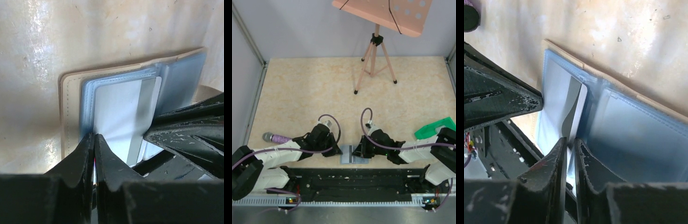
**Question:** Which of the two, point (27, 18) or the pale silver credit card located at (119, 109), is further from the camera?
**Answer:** The pale silver credit card located at (119, 109).

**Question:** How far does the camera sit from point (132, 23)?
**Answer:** 13.6 centimetres.

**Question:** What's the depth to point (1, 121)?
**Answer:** 10.6 centimetres.

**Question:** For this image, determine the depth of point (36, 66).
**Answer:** 10.6 centimetres.

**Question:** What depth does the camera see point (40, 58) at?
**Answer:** 10.6 centimetres.

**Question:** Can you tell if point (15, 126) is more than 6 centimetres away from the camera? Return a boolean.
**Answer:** True

